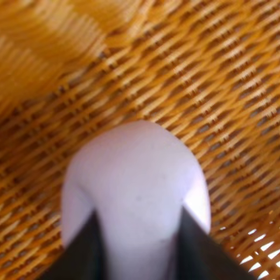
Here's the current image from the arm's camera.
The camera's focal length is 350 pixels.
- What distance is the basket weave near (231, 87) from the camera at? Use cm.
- 16.2 centimetres
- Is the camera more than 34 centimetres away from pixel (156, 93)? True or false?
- false
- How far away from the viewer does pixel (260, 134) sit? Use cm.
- 16.9 centimetres
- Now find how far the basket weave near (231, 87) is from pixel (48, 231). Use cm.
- 10.6 centimetres
